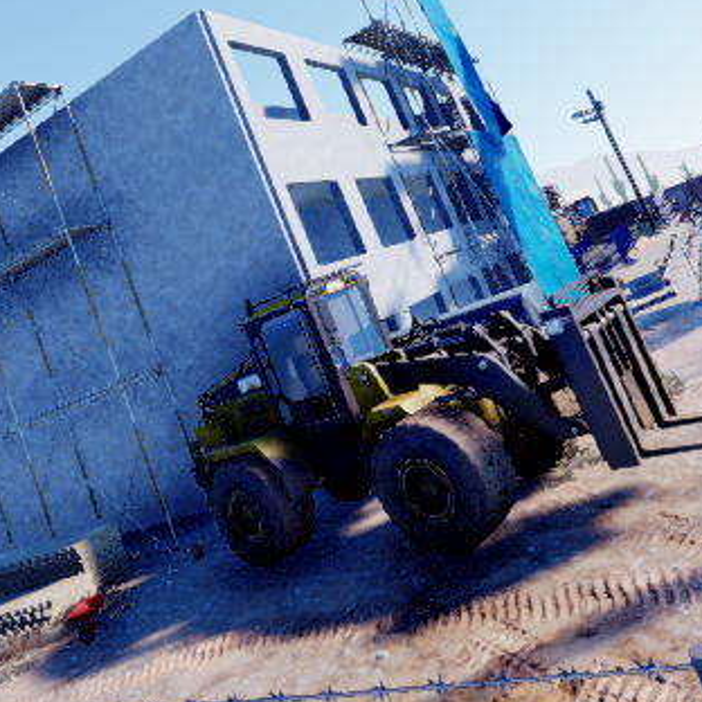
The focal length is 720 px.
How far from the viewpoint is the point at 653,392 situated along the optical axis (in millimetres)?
10666

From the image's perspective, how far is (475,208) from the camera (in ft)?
99.4

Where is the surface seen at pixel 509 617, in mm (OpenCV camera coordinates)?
(1673, 2790, 8824)

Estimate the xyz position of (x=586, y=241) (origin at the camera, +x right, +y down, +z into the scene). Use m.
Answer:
(14.41, -7.07, 45.66)

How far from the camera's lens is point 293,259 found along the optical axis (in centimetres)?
1671

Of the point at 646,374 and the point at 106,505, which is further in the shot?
the point at 106,505

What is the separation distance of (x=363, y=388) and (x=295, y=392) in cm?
246

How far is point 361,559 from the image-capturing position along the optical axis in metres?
12.4

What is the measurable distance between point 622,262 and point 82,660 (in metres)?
34.8

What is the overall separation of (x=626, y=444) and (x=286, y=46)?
15.0 metres

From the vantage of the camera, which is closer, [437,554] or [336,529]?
[437,554]

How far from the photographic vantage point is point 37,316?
68.3ft

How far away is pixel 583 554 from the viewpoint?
31.6 ft

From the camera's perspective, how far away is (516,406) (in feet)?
34.7

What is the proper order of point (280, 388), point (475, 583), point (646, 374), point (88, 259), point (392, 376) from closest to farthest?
1. point (475, 583)
2. point (646, 374)
3. point (392, 376)
4. point (280, 388)
5. point (88, 259)

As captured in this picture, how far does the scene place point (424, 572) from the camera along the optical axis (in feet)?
35.6

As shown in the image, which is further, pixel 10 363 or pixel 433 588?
pixel 10 363

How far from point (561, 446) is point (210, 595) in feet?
21.5

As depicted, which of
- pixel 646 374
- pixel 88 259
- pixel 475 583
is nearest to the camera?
pixel 475 583

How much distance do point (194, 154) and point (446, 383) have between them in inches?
380

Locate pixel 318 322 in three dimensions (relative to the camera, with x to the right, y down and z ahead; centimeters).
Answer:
(-59, -54, 1231)

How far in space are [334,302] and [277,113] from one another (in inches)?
486

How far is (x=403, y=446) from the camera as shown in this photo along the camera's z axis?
35.2 ft
